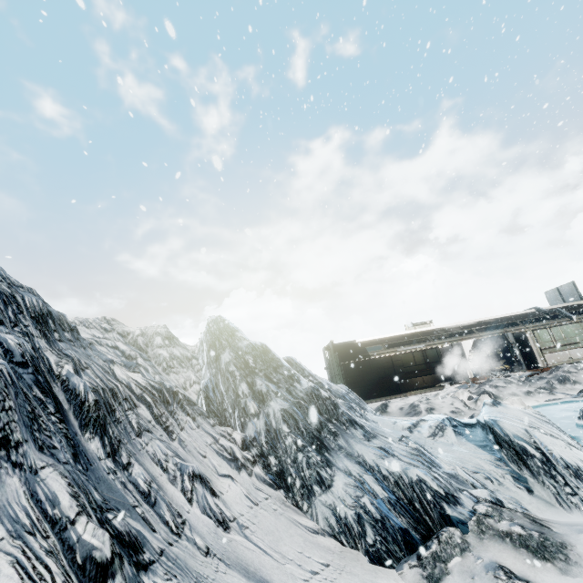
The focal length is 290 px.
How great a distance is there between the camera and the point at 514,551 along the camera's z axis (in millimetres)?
3836

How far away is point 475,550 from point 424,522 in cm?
75

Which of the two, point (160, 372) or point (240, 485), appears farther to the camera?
point (160, 372)

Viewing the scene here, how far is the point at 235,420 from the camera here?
23.1 ft

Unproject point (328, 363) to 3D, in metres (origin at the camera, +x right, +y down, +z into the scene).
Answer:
(3.50, 6.86, 27.62)

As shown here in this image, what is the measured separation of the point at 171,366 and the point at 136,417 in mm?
5222

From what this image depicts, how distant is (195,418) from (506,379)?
708 inches

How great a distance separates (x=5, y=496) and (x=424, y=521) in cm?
521

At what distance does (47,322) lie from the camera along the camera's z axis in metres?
4.32

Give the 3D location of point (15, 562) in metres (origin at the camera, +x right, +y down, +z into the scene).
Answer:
(-1.52, 1.49, 1.60)

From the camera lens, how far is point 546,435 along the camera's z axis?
18.6 ft

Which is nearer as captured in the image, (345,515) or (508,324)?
(345,515)

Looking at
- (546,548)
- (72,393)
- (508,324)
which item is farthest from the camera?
(508,324)

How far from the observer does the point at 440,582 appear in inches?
142

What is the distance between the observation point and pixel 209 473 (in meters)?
4.60

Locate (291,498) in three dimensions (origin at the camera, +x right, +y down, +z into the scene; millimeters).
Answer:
(8, 3677, 5172)

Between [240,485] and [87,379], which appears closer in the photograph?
[87,379]

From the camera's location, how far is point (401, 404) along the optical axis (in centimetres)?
1566

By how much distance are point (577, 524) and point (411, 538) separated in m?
2.65

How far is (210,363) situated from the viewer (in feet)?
27.9

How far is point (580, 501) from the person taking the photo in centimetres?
475

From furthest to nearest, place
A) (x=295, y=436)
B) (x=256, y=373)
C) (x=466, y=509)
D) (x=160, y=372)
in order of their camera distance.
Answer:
(x=160, y=372) → (x=256, y=373) → (x=295, y=436) → (x=466, y=509)

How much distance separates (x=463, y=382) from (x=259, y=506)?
19.5 metres
